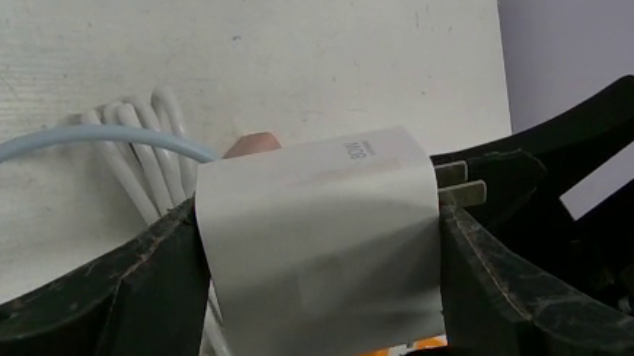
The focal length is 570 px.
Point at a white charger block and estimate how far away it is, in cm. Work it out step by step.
Pixel: (319, 231)
Opposite edges: (211, 276), (437, 223)
Span in the image = sqrt((437 - 211)^2 + (276 - 223)^2) = 232 px
Real span ≈ 5.3 cm
Distance = focal length * real span / span in the image = 570 * 5.3 / 232 = 13.0 cm
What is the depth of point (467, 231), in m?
0.12
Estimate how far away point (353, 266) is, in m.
0.13
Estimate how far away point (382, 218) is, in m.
0.13
